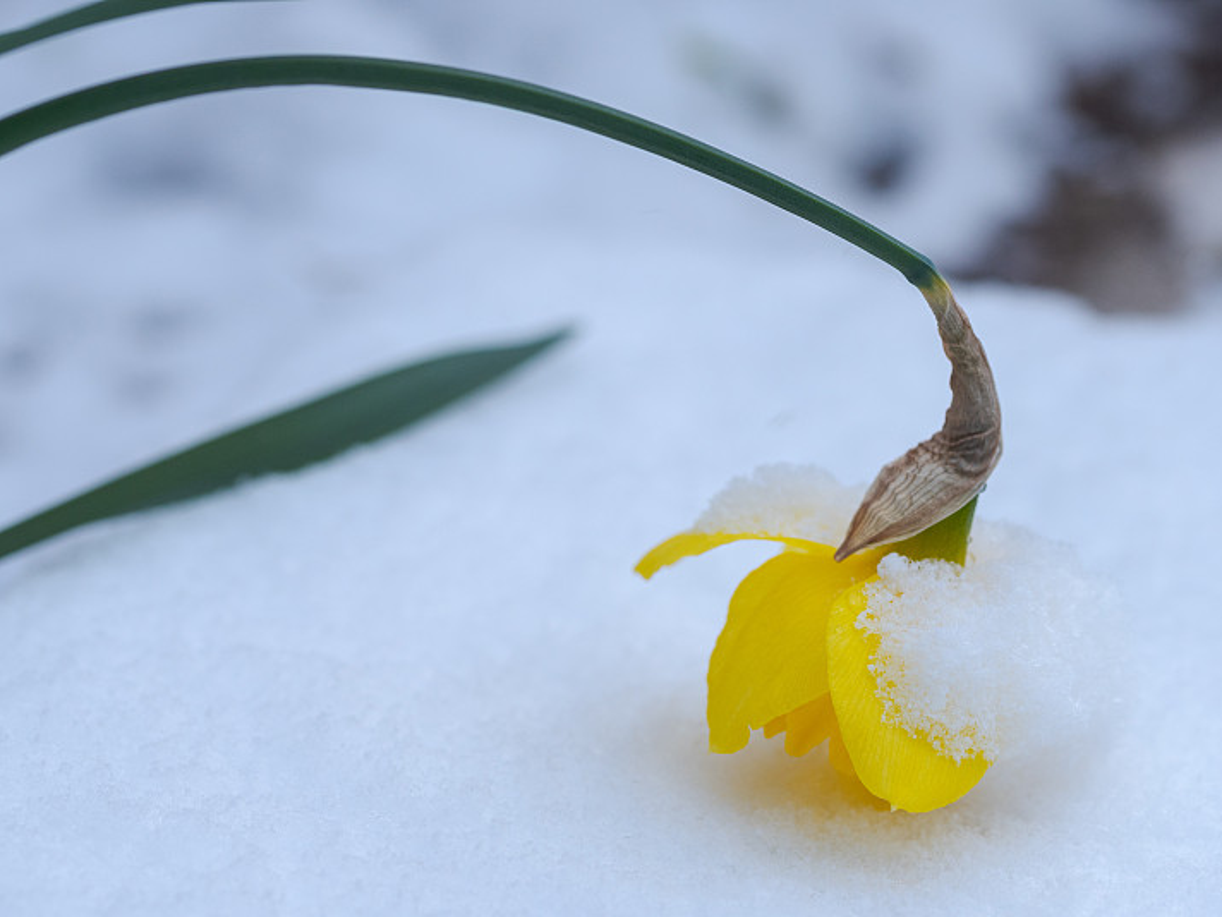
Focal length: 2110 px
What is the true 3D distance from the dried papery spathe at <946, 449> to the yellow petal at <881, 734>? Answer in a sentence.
Taking depth into account, the dried papery spathe at <946, 449> and the yellow petal at <881, 734> are 0.05 meters apart.
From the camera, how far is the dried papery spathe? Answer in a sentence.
The dried papery spathe is at a depth of 0.37 meters.
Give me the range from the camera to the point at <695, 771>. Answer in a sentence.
The point at <695, 771> has a depth from the camera of 0.39 meters.
